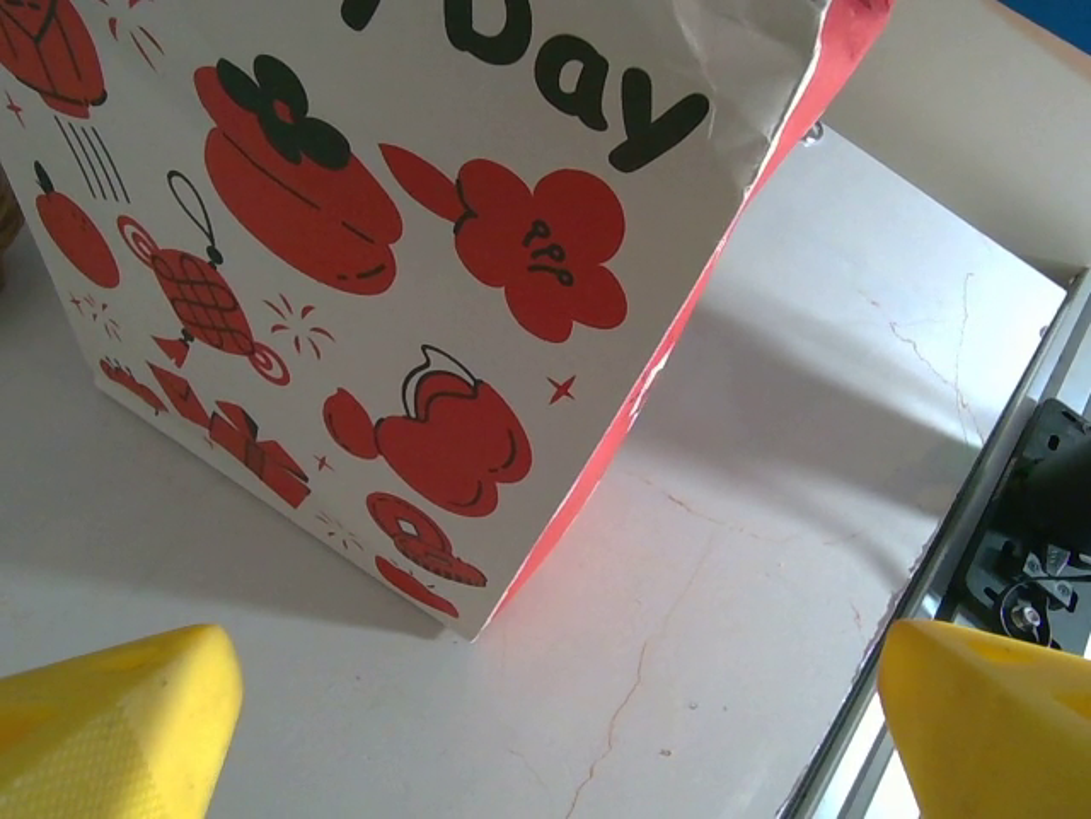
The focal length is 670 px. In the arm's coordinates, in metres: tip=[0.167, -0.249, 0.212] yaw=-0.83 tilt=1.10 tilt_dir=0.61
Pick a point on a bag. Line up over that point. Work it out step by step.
Bag: at (380, 248)
Going straight down, the gripper lands at: (425, 806)
Gap right in the image: about -0.036 m
Gap up in the image: about 0.084 m
Image right, in the arm's axes = (cos(yaw), sin(yaw)) = (cos(-0.83), sin(-0.83)) = (0.675, -0.738)
Image up, in the arm's axes = (-sin(yaw), cos(yaw)) = (0.738, 0.675)
Move = gap right * image right + gap up * image up = -0.036 * (0.675, -0.738) + 0.084 * (0.738, 0.675) = (0.038, 0.083) m
Target = tip + move = (0.167, -0.249) + (0.038, 0.083) = (0.205, -0.166) m
Length of the move = sqrt(0.038^2 + 0.083^2) = 0.091 m
Already lined up (within 0.02 m)? 0.091 >= 0.02, so no
